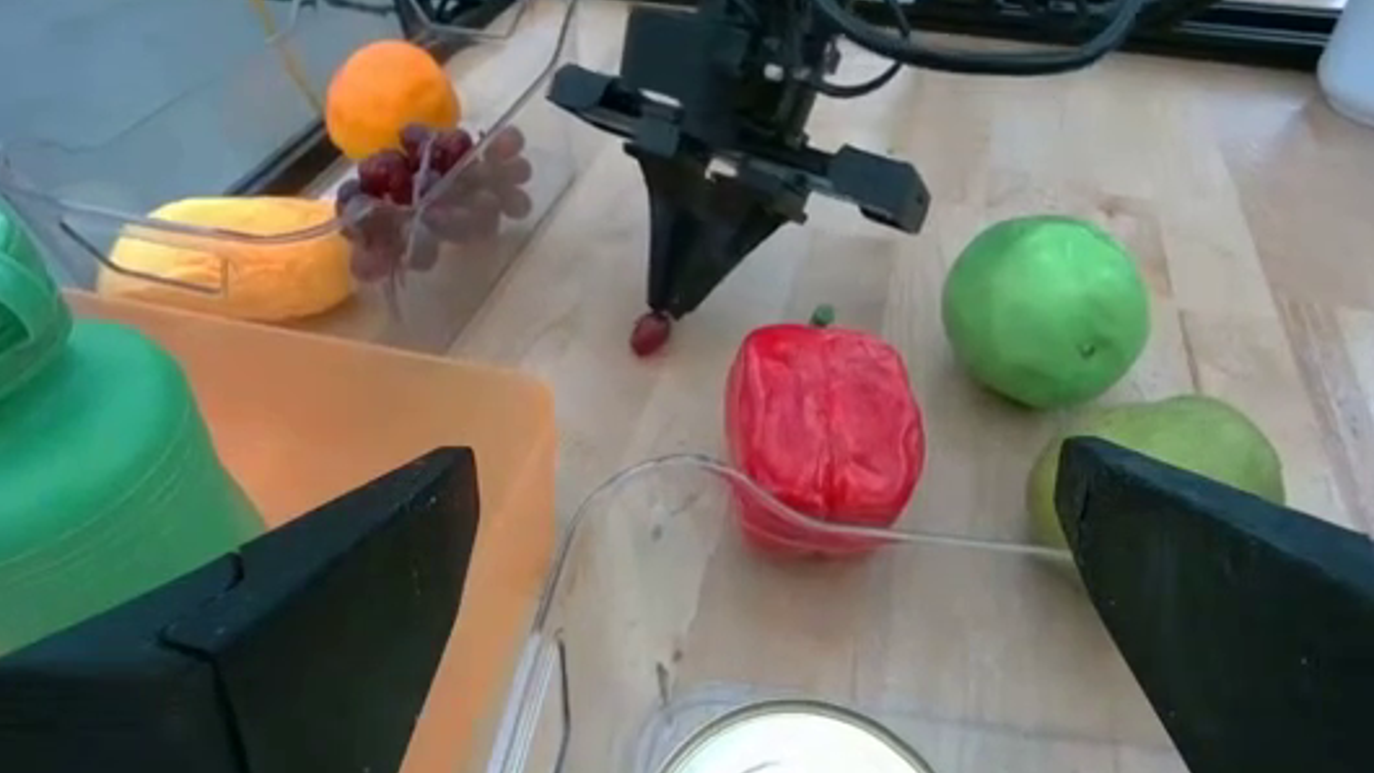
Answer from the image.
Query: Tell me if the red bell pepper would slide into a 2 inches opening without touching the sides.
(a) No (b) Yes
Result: a
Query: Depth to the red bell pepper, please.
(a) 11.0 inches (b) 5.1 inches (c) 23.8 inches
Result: a
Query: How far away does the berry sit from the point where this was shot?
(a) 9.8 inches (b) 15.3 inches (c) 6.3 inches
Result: b
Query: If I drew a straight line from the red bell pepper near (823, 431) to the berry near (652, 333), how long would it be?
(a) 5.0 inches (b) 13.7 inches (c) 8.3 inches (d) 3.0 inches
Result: a
